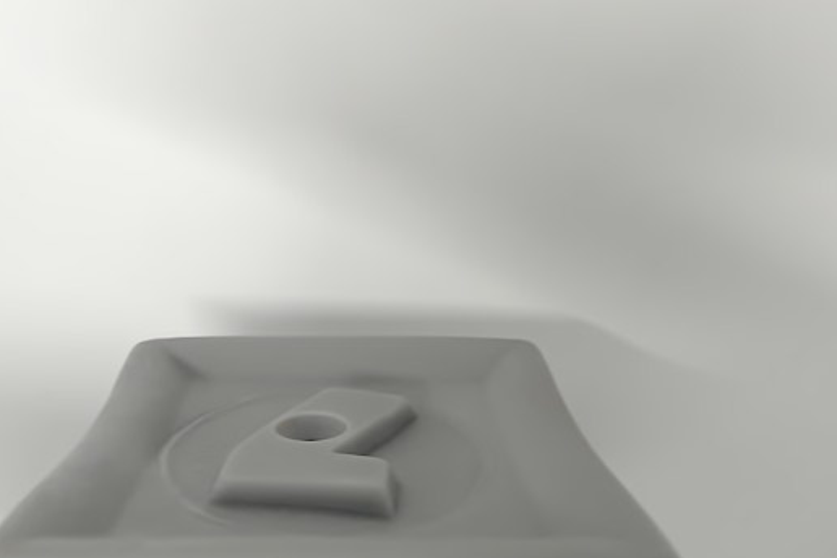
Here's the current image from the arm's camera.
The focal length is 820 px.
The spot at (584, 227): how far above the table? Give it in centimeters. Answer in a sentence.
Its height is 0.0 centimetres.

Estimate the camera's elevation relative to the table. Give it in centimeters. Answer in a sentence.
The camera is at 12.8 centimetres.

